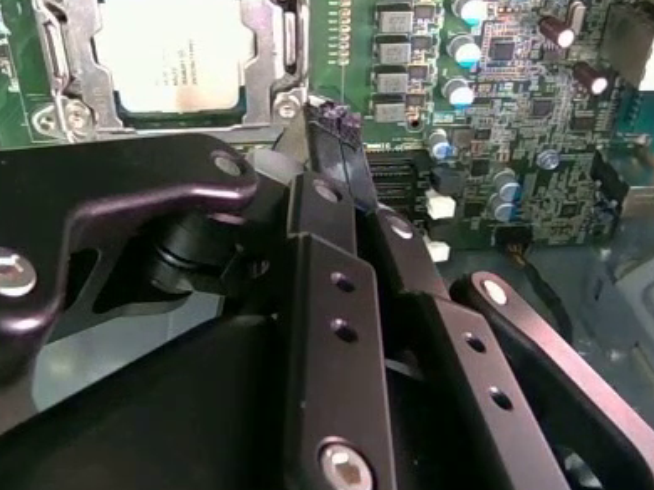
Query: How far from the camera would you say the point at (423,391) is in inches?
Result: About 3.7 in.
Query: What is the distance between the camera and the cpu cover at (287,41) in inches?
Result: About 7.9 in.
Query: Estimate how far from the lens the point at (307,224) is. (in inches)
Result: About 4.3 in.
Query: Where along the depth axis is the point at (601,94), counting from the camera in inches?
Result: About 9.1 in.
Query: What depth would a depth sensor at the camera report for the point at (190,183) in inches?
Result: About 4.0 in.
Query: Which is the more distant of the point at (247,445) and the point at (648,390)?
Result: The point at (648,390).
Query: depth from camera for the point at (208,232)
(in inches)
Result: About 4.3 in.
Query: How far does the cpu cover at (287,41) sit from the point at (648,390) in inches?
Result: About 5.8 in.
